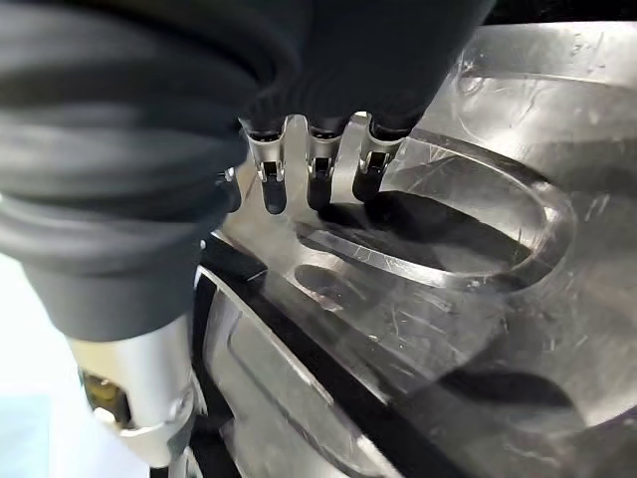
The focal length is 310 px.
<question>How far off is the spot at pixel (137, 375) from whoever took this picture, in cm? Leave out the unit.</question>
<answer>8.5</answer>
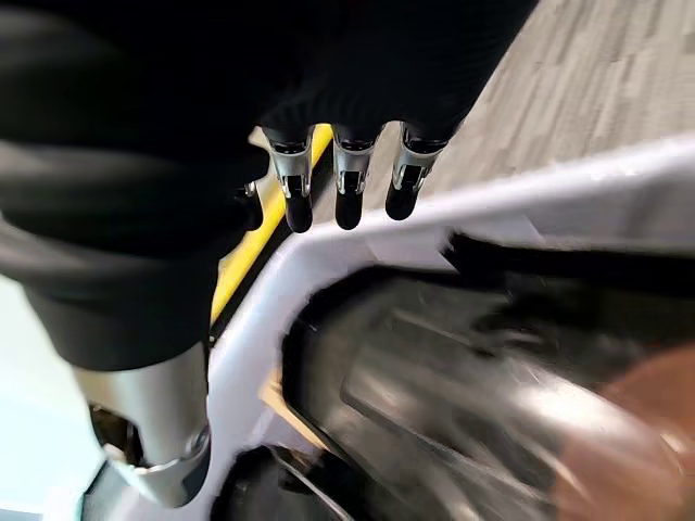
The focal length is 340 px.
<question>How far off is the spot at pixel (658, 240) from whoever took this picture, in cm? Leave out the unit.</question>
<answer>19.1</answer>
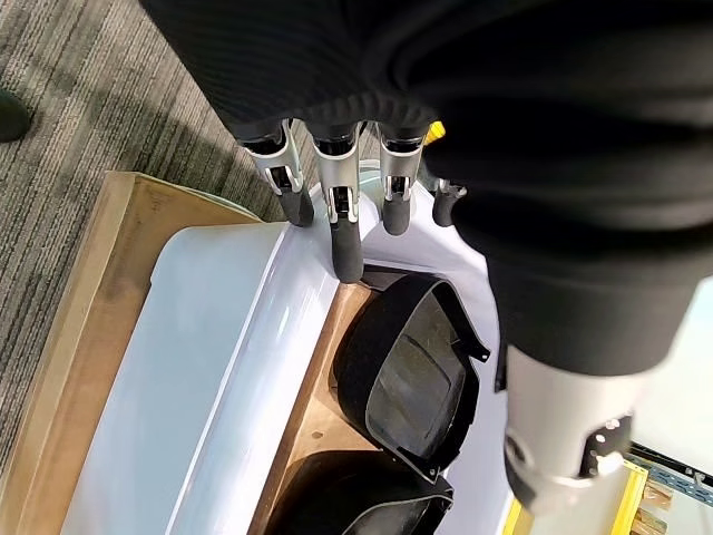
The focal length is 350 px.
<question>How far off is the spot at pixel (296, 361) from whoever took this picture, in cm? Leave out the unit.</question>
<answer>15.1</answer>
